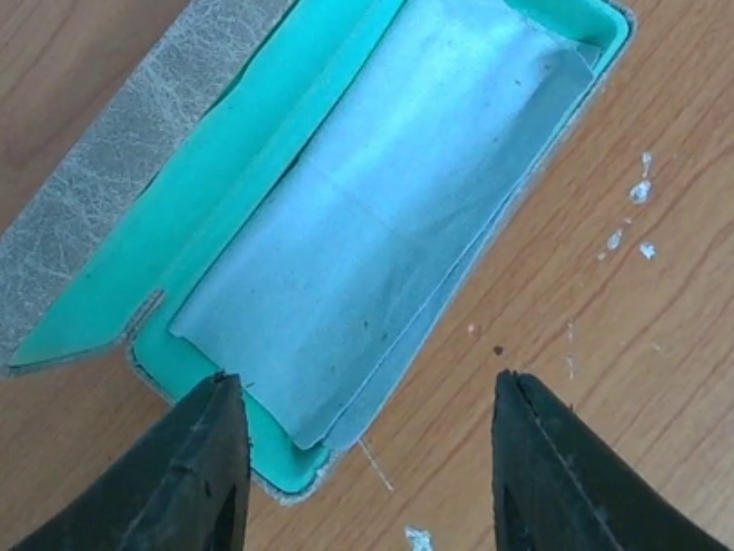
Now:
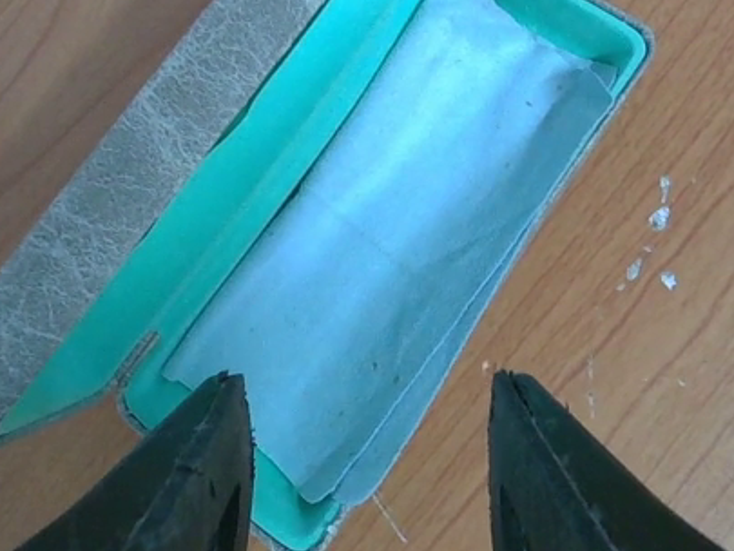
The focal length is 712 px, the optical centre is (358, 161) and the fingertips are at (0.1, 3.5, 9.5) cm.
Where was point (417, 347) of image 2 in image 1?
[405, 306]
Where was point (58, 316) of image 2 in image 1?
[68, 257]
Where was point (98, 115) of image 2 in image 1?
[113, 87]
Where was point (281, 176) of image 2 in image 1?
[281, 146]
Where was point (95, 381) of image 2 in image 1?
[106, 331]
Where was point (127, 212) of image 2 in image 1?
[131, 166]
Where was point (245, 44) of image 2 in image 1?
[239, 16]
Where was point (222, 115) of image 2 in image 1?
[217, 79]
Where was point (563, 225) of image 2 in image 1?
[547, 197]
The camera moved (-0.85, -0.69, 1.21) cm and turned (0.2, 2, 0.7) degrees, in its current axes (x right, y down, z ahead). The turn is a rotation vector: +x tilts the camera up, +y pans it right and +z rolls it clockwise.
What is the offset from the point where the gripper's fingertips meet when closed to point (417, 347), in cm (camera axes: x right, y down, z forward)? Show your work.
Match in image 1: (405, 306)
Lens distortion: small
Without the rotation = (405, 306) rotated by (-0.2, -2, -0.7) degrees = (382, 308)
Shift in y = 308 - 347 = -39 px
Pixels from centre = 308 - 161 = 147 px
Depth = (focal length * move down - pixels from centre * move ahead) / shift = (712 * (-0.69) - 147 * 1.21) / (-39) = (-491.28 - 177.87) / (-39) = -669.15 / (-39) = 17.2 cm
Right of the camera = (x - centre x) * depth / focal length = (417 - 358) * 17.2 / 712 = 1.4 cm
Down from the camera = (y - centre y) * depth / focal length = (347 - 161) * 17.2 / 712 = 4.5 cm
Offset = (right, down, depth) - fingertips = (1.4, 4.5, 17.2) - (0.1, 3.5, 9.5) = (1.3, 1.0, 7.7) cm
Would closing now pinch that exact spot? no
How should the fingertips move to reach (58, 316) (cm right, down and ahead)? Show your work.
Match in image 1: (68, 257)
Lens distortion: small
Without the rotation = (68, 257) rotated by (-0.2, -2, -0.7) degrees = (40, 265)
Shift in y = 265 - 316 = -51 px
Pixels from centre = 265 - 161 = 104 px
Depth = (focal length * move down - pixels from centre * move ahead) / shift = (712 * (-0.69) - 104 * 1.21) / (-51) = (-491.28 - 125.84) / (-51) = -617.12 / (-51) = 12.1 cm
Right of the camera = (x - centre x) * depth / focal length = (58 - 358) * 12.1 / 712 = -5.1 cm
Down from the camera = (y - centre y) * depth / focal length = (316 - 161) * 12.1 / 712 = 2.6 cm
Offset = (right, down, depth) - fingertips = (-5.1, 2.6, 12.1) - (0.1, 3.5, 9.5) = (-5.2, -0.9, 2.6) cm
Would closing now pinch that exact spot? no
